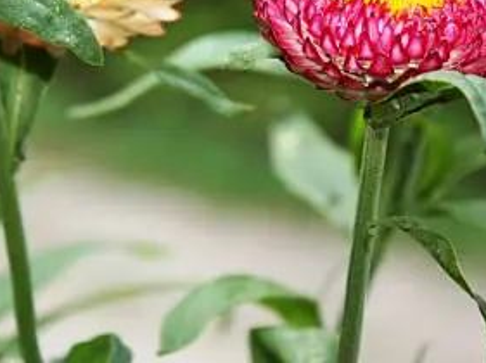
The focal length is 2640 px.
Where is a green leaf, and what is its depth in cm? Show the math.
Location: (194, 61)
Opposite edges: (68, 111), (270, 45)
Apparent size = sqrt((270 - 68)^2 + (111 - 45)^2) = 213 px
Physical size: about 4.5 cm
Depth = focal length * physical size / apparent size = 2640 * 4.5 / 213 = 55.8 cm
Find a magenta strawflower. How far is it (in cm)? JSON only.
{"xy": [386, 14], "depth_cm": 43.5}
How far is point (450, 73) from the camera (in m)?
0.431
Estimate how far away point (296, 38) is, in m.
0.442
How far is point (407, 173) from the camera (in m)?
0.588
